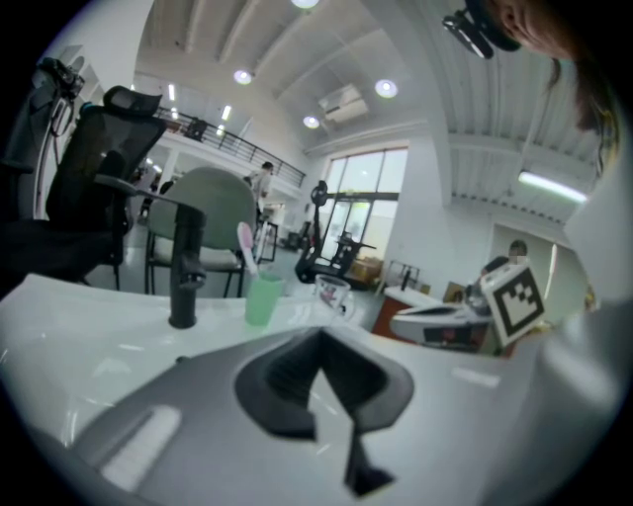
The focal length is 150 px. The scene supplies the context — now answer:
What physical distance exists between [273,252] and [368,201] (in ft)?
11.378

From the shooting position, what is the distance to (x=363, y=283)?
1.145 m

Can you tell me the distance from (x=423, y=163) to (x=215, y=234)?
4907mm

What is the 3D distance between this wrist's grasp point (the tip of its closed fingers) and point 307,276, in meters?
1.038

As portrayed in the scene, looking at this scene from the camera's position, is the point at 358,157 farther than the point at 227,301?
Yes

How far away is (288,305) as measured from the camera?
35.6 cm

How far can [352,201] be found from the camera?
4.893 meters

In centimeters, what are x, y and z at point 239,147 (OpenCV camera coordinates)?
(-270.2, -364.1, 414.9)

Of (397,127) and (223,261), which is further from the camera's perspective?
(397,127)

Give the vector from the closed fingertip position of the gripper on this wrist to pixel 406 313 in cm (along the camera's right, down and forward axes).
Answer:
(11.6, 3.3, 7.4)

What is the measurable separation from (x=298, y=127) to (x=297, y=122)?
0.253 m

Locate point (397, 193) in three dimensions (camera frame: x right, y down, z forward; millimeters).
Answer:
(2327, -1770, 3920)

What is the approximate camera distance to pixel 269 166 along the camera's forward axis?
6.690 feet

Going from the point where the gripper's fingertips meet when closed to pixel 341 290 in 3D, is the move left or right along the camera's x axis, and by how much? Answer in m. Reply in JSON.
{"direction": "right", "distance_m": 0.045}

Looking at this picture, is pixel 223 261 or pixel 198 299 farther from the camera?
pixel 223 261

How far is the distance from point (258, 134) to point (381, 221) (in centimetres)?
522.3

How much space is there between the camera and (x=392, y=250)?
11.833ft

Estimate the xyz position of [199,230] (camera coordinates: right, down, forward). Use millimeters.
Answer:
(-162, -30, 170)

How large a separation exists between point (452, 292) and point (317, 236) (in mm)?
3404

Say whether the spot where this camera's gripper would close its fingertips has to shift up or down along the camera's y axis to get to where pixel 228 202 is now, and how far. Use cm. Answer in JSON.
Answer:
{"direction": "up", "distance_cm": 23.6}

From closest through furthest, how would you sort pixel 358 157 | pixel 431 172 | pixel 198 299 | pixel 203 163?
pixel 198 299, pixel 431 172, pixel 203 163, pixel 358 157

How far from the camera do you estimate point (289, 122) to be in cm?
473.7

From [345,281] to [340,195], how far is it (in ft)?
15.749

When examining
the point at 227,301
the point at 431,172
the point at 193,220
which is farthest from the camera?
the point at 431,172

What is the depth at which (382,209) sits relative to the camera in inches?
165.79

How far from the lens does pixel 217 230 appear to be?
1.611 ft

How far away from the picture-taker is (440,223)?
2908 mm
